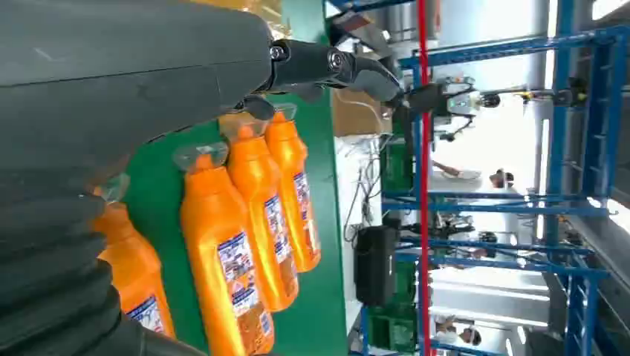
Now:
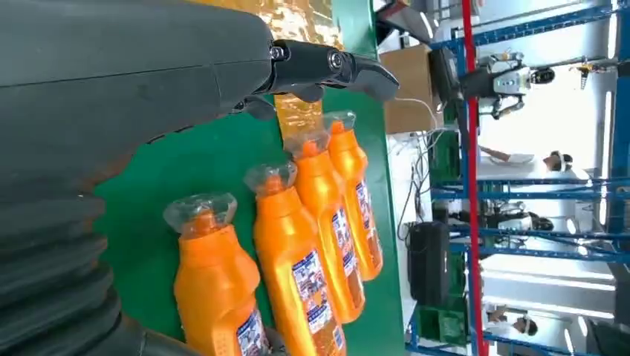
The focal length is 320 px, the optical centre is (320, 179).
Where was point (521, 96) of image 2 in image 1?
[471, 117]
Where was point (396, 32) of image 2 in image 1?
[349, 39]
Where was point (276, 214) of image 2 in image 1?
[204, 192]
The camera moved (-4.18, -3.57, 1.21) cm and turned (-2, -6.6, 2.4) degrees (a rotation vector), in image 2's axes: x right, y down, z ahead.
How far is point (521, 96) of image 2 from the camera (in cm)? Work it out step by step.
Match in image 1: (471, 117)
Lens distortion: small
With the camera's turn undone = (471, 117) rotated by (2, 6.6, -2.4) degrees = (517, 93)
Parallax in x = 517 - 521 = -4 px, too small to triangulate
Depth ~ 373.6 cm
